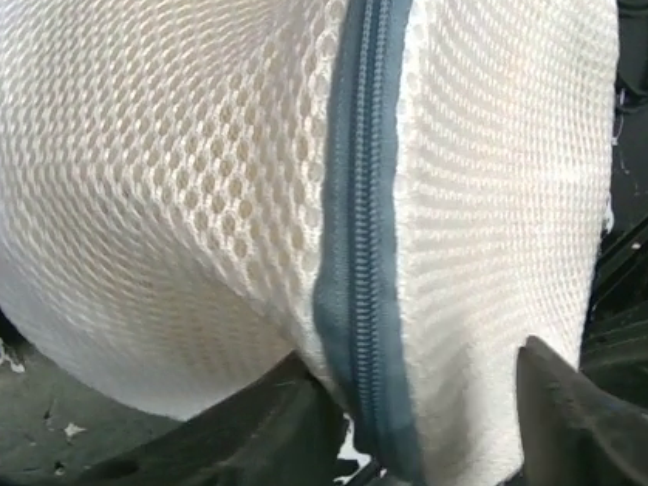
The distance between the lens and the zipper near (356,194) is 10.4 cm.
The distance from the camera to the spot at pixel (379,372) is 11.1 cm.
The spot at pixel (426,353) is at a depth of 11.6 cm.
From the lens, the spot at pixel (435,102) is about 11.1 cm away.
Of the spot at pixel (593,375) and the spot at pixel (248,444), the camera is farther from the spot at pixel (593,375).
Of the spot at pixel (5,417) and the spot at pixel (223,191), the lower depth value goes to the spot at pixel (223,191).
